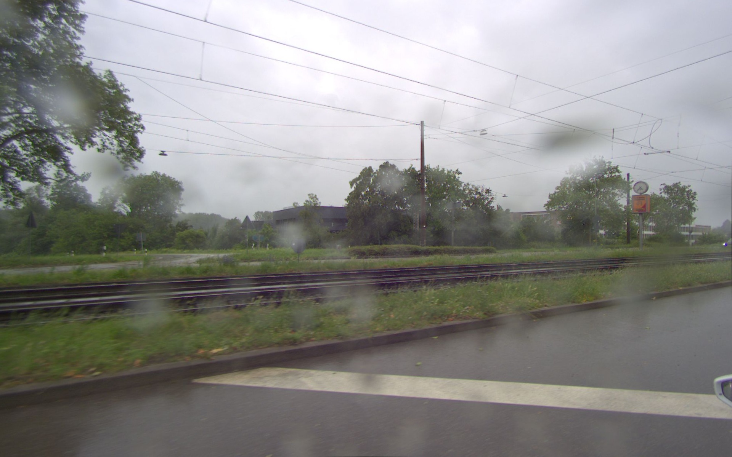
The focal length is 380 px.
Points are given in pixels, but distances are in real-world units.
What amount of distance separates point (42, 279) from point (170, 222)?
73842 millimetres

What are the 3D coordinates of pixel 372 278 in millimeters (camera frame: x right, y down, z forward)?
(108, 1328, 10887)

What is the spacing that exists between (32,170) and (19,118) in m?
3.80

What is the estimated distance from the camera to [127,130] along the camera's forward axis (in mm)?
25956

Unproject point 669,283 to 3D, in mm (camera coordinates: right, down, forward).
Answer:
(7783, 1294, 9729)

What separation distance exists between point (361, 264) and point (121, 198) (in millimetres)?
77023

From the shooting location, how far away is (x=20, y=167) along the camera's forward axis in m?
26.4

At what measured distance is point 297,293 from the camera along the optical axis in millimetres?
6441

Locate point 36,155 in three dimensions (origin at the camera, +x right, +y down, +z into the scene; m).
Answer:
(-23.20, -5.12, 26.21)

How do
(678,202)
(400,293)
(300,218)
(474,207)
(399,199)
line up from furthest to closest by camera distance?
(678,202)
(300,218)
(474,207)
(399,199)
(400,293)

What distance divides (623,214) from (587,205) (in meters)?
4.62

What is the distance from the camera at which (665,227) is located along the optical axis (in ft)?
225

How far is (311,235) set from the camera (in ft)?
172

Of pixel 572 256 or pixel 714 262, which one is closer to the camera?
pixel 714 262

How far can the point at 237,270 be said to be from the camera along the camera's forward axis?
12.2m

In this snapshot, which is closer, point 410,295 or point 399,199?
point 410,295

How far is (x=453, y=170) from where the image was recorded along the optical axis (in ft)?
184

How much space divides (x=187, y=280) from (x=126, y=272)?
5.96 feet

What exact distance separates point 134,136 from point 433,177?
127ft

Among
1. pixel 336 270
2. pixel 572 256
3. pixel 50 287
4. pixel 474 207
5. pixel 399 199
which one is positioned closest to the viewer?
pixel 50 287

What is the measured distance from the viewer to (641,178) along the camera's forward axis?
1124 inches

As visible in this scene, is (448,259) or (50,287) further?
(448,259)

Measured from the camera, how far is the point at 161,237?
246 ft
